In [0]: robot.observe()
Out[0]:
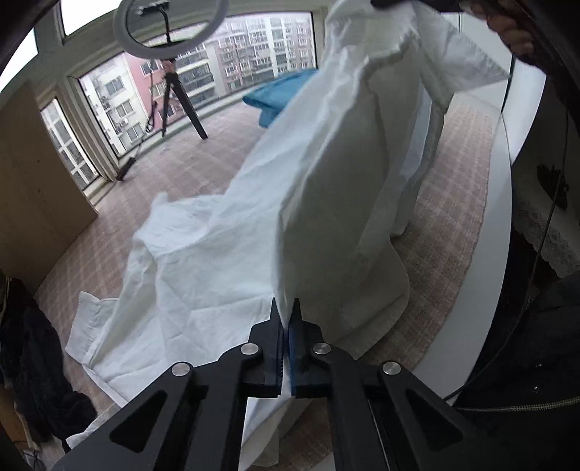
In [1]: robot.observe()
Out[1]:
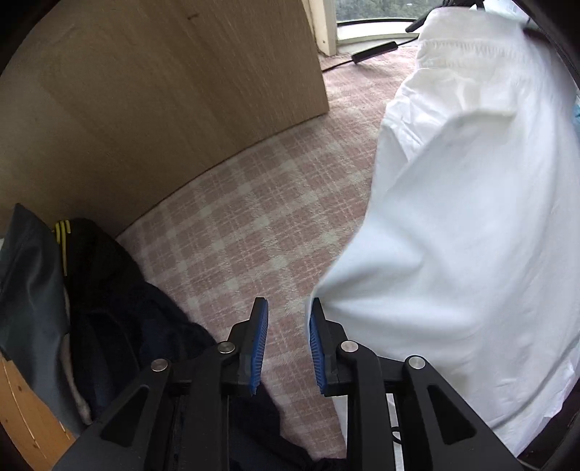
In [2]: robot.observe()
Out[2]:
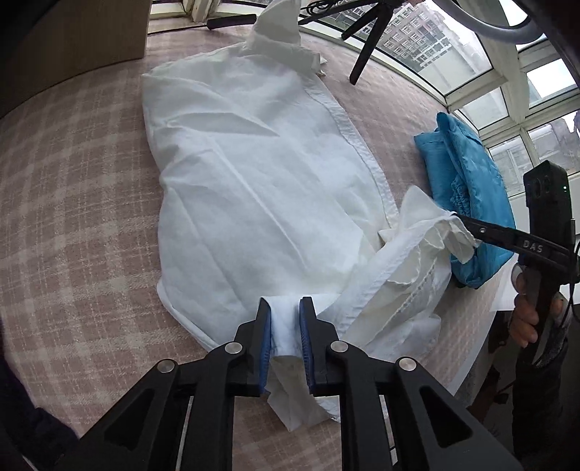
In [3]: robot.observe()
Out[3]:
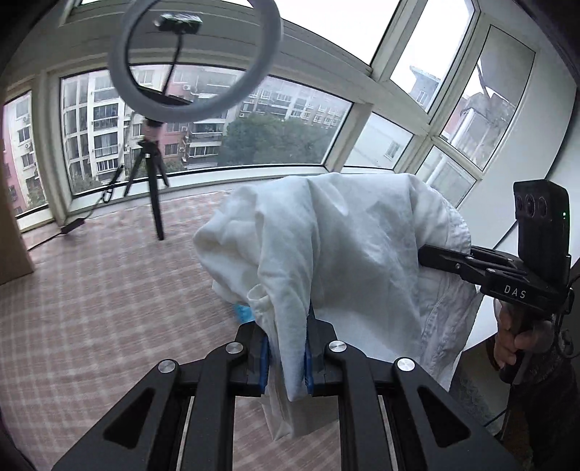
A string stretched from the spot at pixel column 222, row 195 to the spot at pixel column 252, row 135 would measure 194 millimetres.
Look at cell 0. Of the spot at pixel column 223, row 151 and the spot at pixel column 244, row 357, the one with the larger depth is the spot at pixel column 223, row 151.
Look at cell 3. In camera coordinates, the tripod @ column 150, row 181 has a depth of 320 millimetres.
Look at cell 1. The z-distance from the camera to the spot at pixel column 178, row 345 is 163 millimetres.
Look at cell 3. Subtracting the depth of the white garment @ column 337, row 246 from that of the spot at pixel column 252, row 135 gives 431 millimetres.
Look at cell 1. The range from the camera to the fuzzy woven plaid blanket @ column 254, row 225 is 202 millimetres.
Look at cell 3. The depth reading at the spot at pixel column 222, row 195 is 528 millimetres.
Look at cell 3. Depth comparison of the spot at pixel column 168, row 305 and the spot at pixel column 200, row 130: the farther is the spot at pixel column 200, row 130.
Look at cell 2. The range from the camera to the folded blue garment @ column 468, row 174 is 219 millimetres.
